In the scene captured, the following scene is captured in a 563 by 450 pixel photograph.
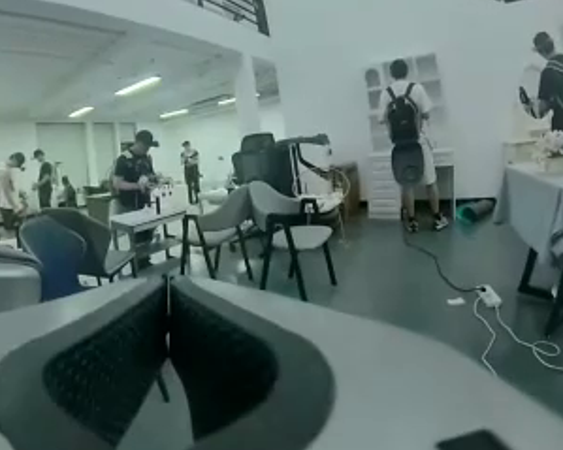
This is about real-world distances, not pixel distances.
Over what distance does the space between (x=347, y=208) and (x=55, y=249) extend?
3646mm

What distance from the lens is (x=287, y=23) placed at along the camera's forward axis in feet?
13.774

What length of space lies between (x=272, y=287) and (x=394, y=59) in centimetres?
341.9

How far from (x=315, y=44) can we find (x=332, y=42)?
0.283 meters

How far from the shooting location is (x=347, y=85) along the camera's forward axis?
407.6 centimetres

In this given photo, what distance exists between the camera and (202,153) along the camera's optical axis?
22.563 feet

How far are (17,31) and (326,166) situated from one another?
13.294 ft

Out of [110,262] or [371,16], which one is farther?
[371,16]

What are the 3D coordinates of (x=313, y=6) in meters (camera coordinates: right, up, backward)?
(0.787, 3.379, -3.915)

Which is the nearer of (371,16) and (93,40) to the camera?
(93,40)

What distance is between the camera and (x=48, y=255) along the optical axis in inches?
39.61

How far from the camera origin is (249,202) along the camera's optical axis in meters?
2.087

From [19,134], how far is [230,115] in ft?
16.757

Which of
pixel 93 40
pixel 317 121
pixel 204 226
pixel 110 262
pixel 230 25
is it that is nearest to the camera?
pixel 110 262

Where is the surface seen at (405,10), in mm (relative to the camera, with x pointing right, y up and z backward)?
(1998, 2752, -3428)

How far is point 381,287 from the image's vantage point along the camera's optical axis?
2.314 meters

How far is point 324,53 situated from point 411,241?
2961mm

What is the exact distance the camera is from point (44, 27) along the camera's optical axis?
1834mm

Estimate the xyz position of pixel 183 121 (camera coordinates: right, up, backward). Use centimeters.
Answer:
(-239.2, 259.0, -663.6)

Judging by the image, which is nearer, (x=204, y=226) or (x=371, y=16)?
(x=204, y=226)

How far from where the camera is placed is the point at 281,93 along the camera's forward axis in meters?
4.620

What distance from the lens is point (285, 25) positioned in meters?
4.224

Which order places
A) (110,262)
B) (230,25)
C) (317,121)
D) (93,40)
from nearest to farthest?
(110,262) < (93,40) < (230,25) < (317,121)
